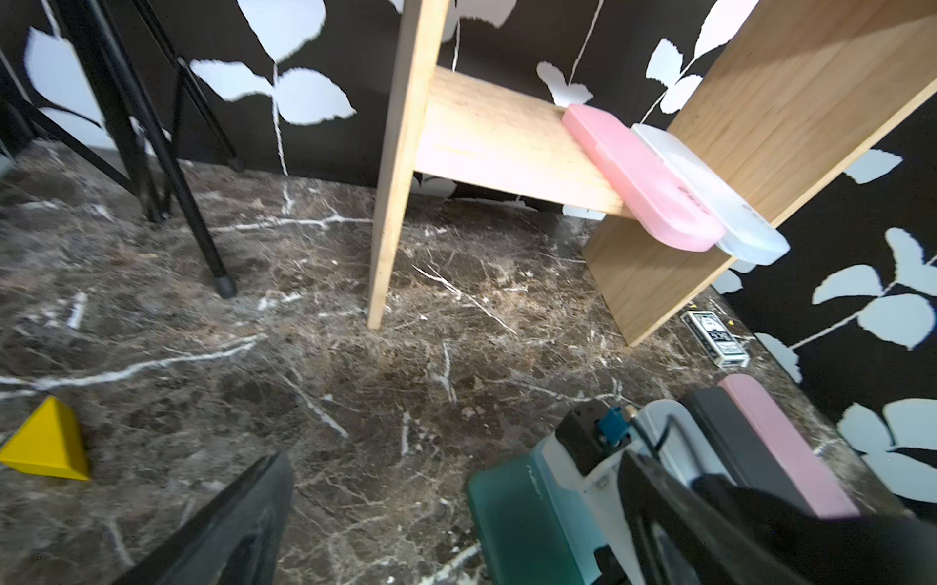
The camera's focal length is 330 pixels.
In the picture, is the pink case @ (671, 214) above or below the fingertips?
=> Above
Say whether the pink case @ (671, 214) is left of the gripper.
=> No
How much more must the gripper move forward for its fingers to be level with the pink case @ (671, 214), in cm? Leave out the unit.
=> 19.0
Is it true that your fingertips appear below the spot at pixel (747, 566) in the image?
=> No
